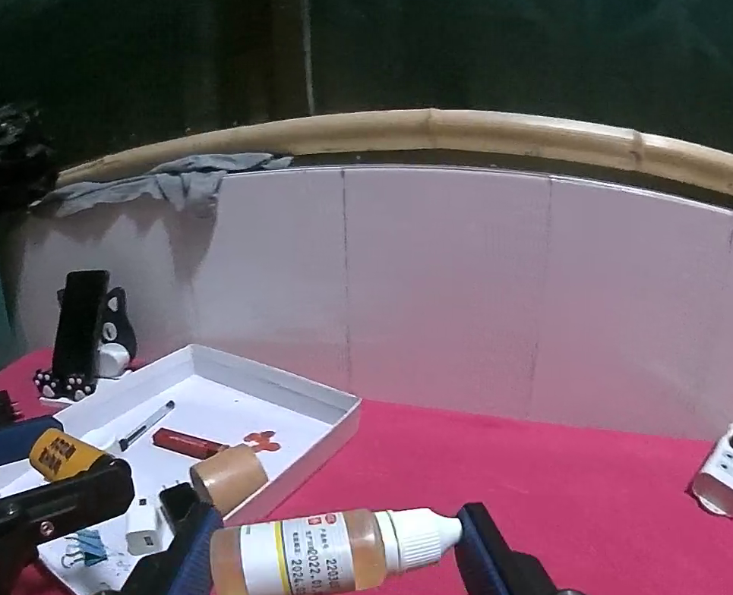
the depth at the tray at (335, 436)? roughly 395 mm
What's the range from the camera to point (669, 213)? roughly 369 mm
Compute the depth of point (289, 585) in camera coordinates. roughly 84 mm
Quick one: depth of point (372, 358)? roughly 494 mm
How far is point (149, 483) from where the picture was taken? roughly 359 mm
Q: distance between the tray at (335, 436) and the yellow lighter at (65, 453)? roughly 265 mm
